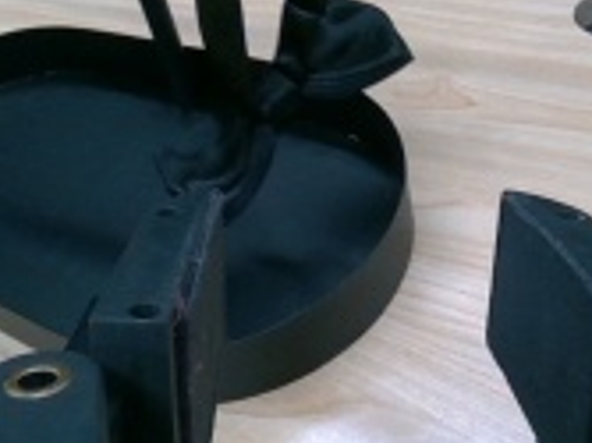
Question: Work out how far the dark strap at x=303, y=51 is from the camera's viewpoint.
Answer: 0.264 meters.

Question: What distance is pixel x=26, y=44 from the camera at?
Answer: 0.424 meters.

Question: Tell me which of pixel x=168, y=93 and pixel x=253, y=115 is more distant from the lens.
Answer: Pixel x=168, y=93.

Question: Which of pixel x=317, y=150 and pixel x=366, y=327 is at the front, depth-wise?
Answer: Pixel x=366, y=327.

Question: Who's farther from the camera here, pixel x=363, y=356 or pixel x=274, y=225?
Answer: Pixel x=274, y=225.

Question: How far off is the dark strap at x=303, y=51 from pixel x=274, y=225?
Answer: 0.078 meters.

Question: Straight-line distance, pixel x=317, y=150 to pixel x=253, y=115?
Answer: 0.070 meters.

